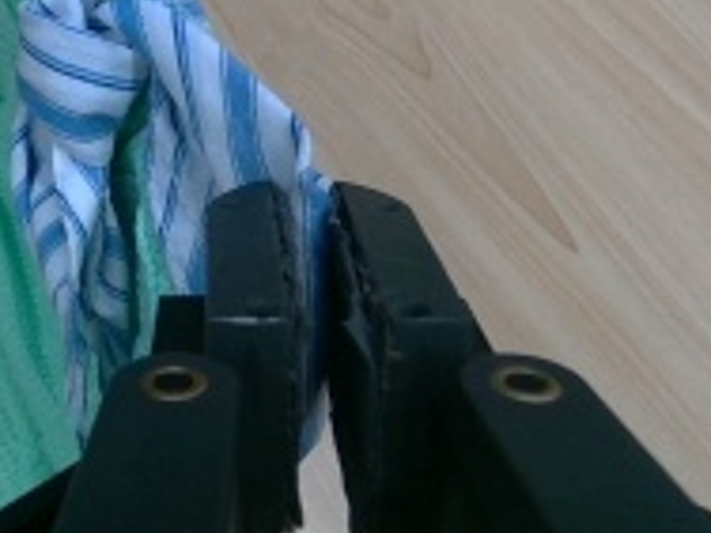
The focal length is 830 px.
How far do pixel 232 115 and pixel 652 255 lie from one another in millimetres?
215

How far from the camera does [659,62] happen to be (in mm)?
304

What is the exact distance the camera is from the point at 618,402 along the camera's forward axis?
9.98 inches

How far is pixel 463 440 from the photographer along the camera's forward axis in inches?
2.80

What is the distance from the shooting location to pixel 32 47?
0.091 meters

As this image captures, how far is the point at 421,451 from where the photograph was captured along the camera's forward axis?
0.078m

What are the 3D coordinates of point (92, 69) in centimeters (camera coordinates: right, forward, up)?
(-3.1, 9.2, 2.3)

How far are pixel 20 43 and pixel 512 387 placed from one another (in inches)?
2.62

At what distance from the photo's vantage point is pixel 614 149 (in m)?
0.285

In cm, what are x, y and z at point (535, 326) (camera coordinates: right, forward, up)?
(5.1, 25.3, -1.7)

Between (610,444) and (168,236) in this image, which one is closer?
(610,444)

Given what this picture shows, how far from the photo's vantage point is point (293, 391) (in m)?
0.077

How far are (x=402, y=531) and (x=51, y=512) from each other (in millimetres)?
33

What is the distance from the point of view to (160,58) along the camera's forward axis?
0.295 feet

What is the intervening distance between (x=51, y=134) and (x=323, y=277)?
0.123 ft

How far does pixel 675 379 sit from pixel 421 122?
10.7cm

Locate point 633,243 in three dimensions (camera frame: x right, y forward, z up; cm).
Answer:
(8.6, 27.4, 0.8)

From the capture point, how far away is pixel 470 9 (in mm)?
287

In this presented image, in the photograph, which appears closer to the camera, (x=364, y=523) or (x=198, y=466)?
(x=198, y=466)

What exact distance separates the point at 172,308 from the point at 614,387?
0.198 m

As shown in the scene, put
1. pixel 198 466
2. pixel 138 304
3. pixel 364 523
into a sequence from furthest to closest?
pixel 138 304
pixel 364 523
pixel 198 466

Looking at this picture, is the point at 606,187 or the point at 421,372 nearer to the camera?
the point at 421,372

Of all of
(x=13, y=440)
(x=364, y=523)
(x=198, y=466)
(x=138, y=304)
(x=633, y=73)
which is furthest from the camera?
(x=633, y=73)
